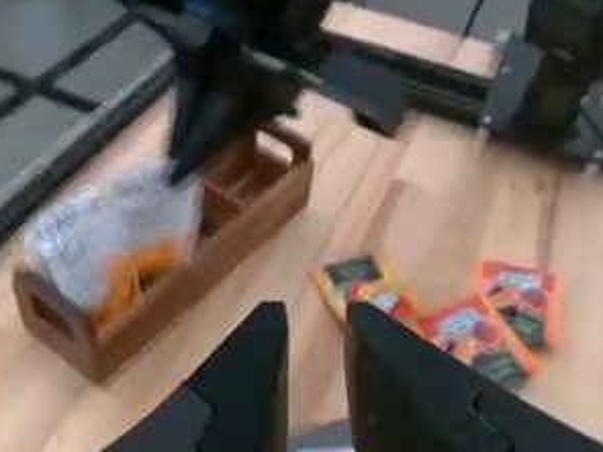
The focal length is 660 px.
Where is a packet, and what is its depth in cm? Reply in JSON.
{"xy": [465, 326], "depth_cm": 48.8}
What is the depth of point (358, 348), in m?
0.091
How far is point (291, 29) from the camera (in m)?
0.335
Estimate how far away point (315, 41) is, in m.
0.354
